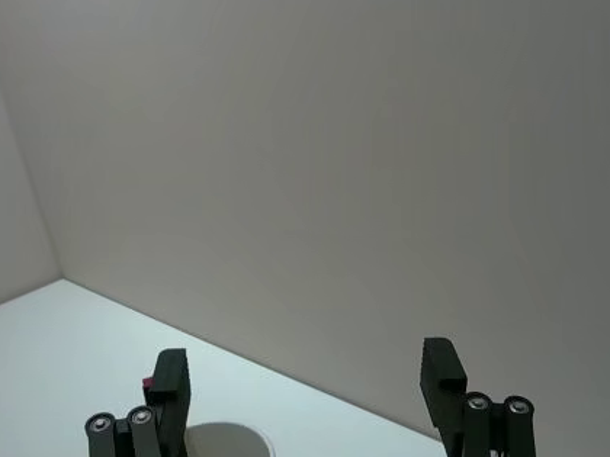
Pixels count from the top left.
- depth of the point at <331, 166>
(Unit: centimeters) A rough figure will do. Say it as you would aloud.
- forty-three centimetres
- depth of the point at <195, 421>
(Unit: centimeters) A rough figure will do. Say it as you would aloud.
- fifty-four centimetres
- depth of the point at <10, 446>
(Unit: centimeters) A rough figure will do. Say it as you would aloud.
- fifty-five centimetres
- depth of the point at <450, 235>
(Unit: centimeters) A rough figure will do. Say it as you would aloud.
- thirty-eight centimetres
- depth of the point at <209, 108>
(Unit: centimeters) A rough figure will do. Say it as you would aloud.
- fifty-one centimetres
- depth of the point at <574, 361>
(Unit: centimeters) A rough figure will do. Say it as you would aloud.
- thirty-five centimetres
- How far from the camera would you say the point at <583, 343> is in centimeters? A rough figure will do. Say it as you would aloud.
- thirty-four centimetres
